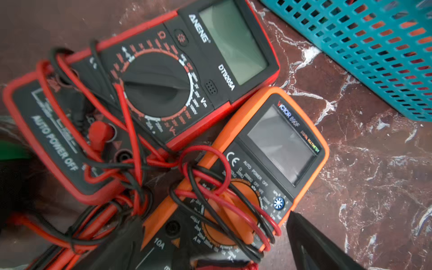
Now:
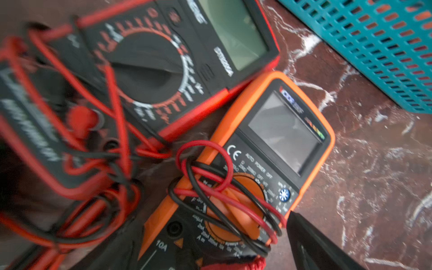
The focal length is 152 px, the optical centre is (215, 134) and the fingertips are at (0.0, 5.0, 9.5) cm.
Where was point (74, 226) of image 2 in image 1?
[88, 229]
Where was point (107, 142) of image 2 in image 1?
[120, 152]
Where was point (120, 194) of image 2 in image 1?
[131, 199]
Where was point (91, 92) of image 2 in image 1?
[108, 108]
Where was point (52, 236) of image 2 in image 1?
[69, 238]
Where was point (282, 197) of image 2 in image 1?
[276, 205]
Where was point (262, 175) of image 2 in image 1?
[258, 183]
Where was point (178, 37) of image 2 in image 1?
[185, 55]
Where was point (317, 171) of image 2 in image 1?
[312, 181]
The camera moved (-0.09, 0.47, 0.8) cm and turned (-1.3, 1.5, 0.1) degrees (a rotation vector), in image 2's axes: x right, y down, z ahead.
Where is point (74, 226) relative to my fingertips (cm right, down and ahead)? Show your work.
In image 1: (88, 229)
Lens distortion: small
With the camera's turn undone = (88, 229) rotated by (1.3, -1.5, -0.1) degrees = (83, 227)
Shift in x = 83 - 74 = 9 px, too small to triangulate
Depth: about 10.0 cm
Right of the camera: about -9.4 cm
Down from the camera: about 5.7 cm
From the fingertips = (right, down, depth) - fingertips = (-9.4, 5.7, 10.0) - (0.0, 5.0, 9.5) = (-9.4, 0.7, 0.5) cm
Between the fingers? no
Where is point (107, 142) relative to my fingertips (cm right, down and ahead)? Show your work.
In image 1: (120, 152)
Lens distortion: small
With the camera's turn undone = (120, 152) rotated by (1.3, -1.5, -0.1) degrees = (115, 149)
Shift in x = 115 - 107 = 8 px, too small to triangulate
Depth: about 8.4 cm
Right of the camera = (x - centre x) * depth / focal length = (107 - 215) * 8.4 / 152 = -6.0 cm
Down from the camera = (y - centre y) * depth / focal length = (142 - 134) * 8.4 / 152 = 0.4 cm
From the fingertips = (right, down, depth) - fingertips = (-6.0, 0.4, 8.4) - (0.0, 5.0, 9.5) = (-6.0, -4.6, -1.1) cm
Between the fingers? no
